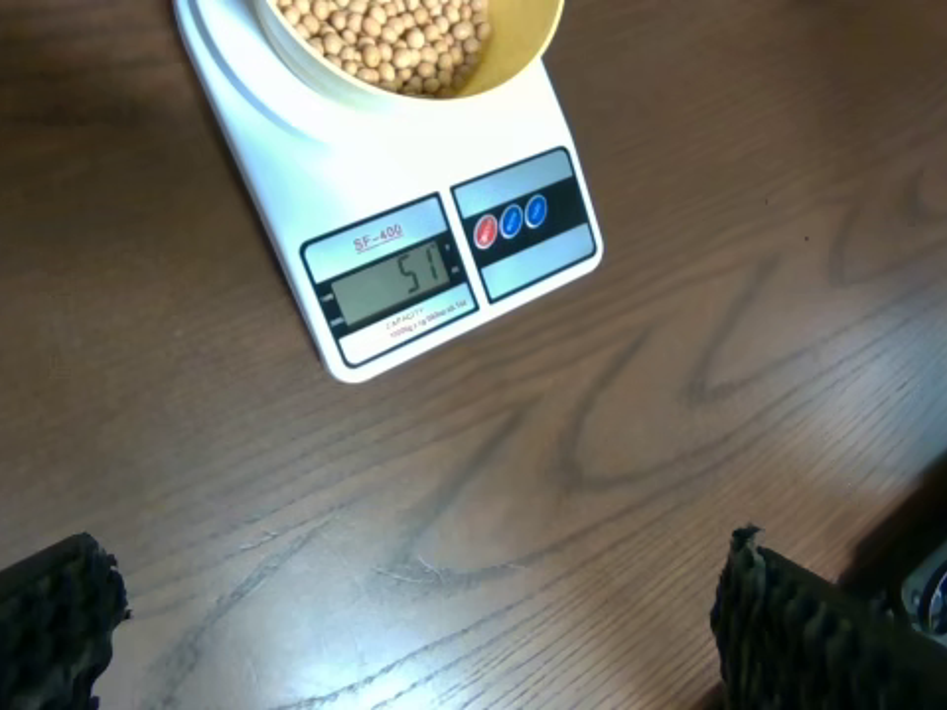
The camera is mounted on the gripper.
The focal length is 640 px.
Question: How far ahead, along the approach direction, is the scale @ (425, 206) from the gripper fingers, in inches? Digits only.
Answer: 8.1

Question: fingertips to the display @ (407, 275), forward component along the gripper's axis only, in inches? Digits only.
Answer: 7.5

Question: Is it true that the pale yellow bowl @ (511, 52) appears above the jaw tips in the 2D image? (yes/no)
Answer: yes

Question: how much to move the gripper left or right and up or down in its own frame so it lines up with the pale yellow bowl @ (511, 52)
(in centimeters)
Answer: 3.5 to the right and 6.9 up

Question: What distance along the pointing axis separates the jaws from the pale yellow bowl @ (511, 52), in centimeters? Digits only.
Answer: 20.7

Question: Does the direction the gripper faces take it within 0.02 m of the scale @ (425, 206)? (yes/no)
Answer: yes

